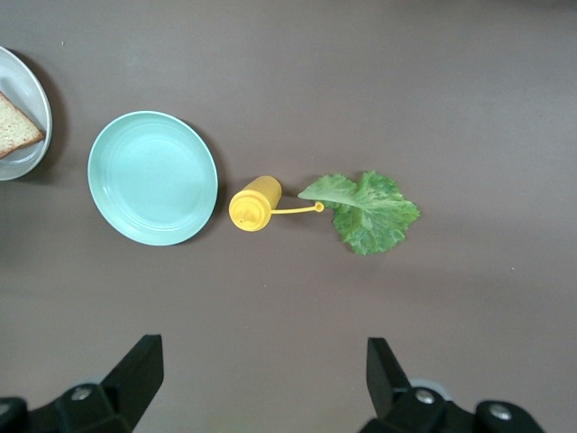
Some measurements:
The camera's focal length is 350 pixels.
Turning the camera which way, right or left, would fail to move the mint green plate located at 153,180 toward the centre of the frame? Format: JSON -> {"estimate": "right"}
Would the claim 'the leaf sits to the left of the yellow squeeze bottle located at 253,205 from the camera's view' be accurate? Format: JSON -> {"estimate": "no"}
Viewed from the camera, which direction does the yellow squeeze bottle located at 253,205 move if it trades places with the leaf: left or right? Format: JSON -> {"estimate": "right"}
